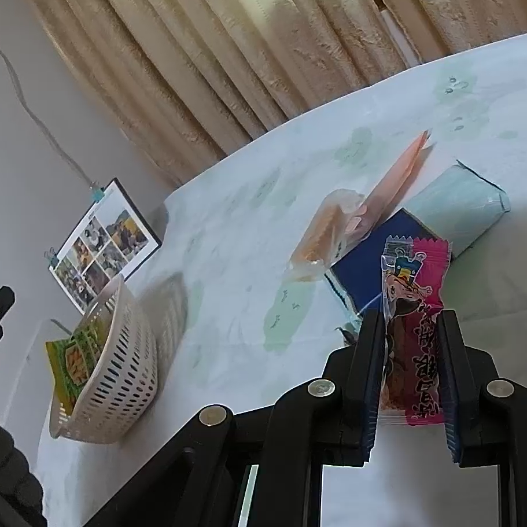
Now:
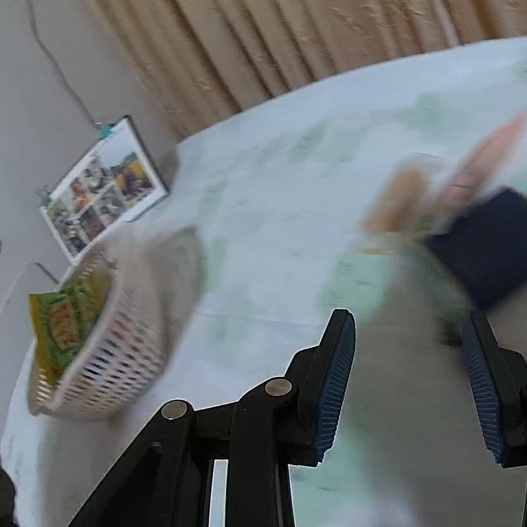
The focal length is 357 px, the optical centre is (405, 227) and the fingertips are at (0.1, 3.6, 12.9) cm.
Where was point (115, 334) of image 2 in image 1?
[115, 364]
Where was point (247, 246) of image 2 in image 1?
[217, 286]
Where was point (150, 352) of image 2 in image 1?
[144, 378]
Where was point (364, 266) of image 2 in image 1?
[297, 292]
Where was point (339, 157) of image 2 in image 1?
[285, 200]
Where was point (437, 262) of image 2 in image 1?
[338, 284]
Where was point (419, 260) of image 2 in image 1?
[330, 283]
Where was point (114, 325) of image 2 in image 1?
[114, 357]
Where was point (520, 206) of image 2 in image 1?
[408, 226]
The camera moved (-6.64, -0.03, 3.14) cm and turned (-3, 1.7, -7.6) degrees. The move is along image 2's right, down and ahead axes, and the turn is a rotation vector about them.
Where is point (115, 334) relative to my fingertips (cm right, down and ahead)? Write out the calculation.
Match in image 1: (115, 364)
Lens distortion: too large to triangulate
Estimated depth ≈ 15.9 cm
Right of the camera ≈ -18.1 cm
Down from the camera ≈ 6.6 cm
From the fingertips = (right, down, depth) - fingertips = (-18.1, 6.6, 15.9) - (0.1, 3.6, 12.9) = (-18.2, 3.0, 3.0) cm
Is that point where the fingertips would close? no
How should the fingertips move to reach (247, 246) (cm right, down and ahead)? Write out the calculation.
Match in image 1: (217, 286)
Lens distortion: too large to triangulate
Estimated depth ≈ 27.3 cm
Right of the camera ≈ -13.1 cm
Down from the camera ≈ 1.6 cm
From the fingertips = (right, down, depth) - fingertips = (-13.1, 1.6, 27.3) - (0.1, 3.6, 12.9) = (-13.2, -2.0, 14.4) cm
Is that point where the fingertips would close? no
